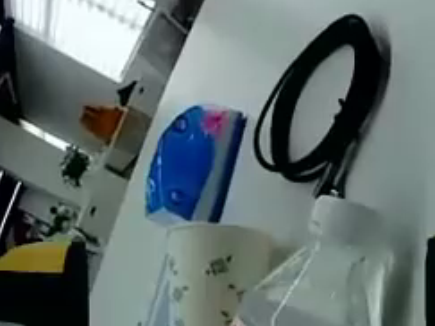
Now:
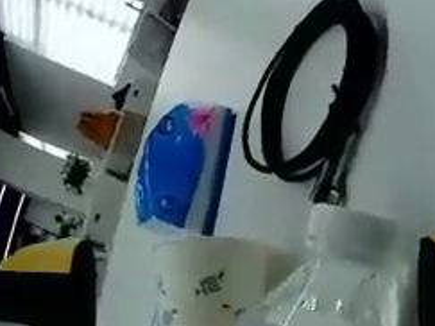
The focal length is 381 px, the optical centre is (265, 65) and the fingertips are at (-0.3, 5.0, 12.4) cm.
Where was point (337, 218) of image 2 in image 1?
[337, 208]
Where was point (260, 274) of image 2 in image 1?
[263, 261]
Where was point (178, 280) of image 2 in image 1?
[190, 261]
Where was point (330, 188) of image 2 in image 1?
[331, 188]
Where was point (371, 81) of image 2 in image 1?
[373, 96]
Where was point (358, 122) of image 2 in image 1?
[359, 131]
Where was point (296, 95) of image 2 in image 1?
[304, 105]
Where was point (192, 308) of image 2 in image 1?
[201, 286]
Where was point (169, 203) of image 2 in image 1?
[178, 196]
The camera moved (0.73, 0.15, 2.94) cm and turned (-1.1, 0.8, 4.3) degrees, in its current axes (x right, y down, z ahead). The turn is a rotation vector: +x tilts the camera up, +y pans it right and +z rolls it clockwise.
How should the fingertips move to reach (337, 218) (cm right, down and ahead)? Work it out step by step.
In image 1: (337, 208)
Lens distortion: noticeable, but triangulation still works here
Without the rotation = (337, 208) rotated by (1.1, -0.8, -4.3) degrees = (341, 194)
Parallax in y = 194 - 218 = -24 px
Pixels from centre = 194 - 65 = 129 px
Depth = (focal length × move down - pixels from centre × move ahead) / parallax = (381 × 0.15 - 129 × 2.94) / (-24) = (57.15 - 379.26) / (-24) = -322.11 / (-24) = 13.4 cm
Right of the camera ≈ 2.7 cm
Down from the camera ≈ 5.8 cm
Offset = (right, down, depth) - fingertips = (2.7, 5.8, 13.4) - (-0.3, 5.0, 12.4) = (3.0, 0.8, 1.0) cm
Between the fingers? maybe
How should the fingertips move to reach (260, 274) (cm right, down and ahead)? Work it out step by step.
In image 1: (263, 261)
Lens distortion: too large to triangulate
Estimated depth ≈ 19.1 cm
Right of the camera ≈ -0.3 cm
Down from the camera ≈ 11.8 cm
Offset = (right, down, depth) - fingertips = (-0.3, 11.8, 19.1) - (-0.3, 5.0, 12.4) = (0.0, 6.8, 6.7) cm
Between the fingers? no
